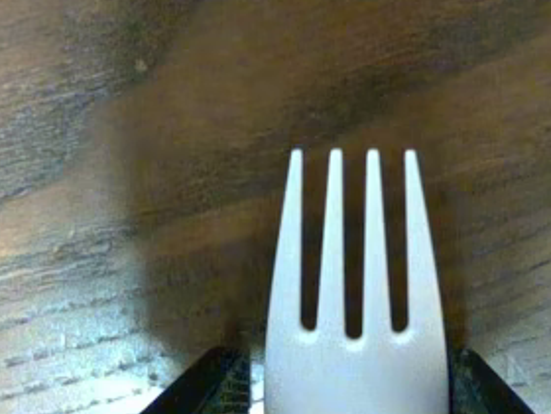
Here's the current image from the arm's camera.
depth of the fork at (x=355, y=389)
Measure in centimetres. Tell me briefly.
9.1 cm.

Under 20 cm from the camera, the point at (x=239, y=377)?
Yes

How far is the point at (x=357, y=213) from the fork at (x=355, y=389)? Measure in centimetres. Tell me briefly.
Straight line: 2.5 cm.

